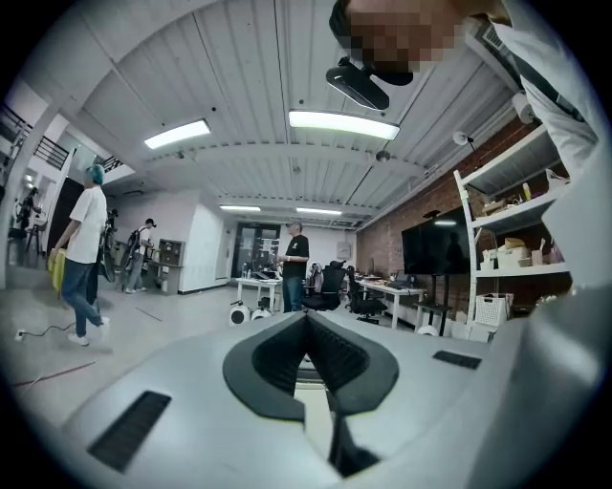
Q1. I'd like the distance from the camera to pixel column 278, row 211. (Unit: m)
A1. 4.711 metres

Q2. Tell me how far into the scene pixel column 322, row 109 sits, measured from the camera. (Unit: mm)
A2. 1434 millimetres

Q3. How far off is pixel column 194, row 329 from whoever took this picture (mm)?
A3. 1547 millimetres

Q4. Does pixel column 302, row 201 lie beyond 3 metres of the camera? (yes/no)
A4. Yes

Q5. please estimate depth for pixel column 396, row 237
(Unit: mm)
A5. 3008 millimetres

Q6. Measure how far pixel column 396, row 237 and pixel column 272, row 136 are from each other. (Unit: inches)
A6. 127.8 inches

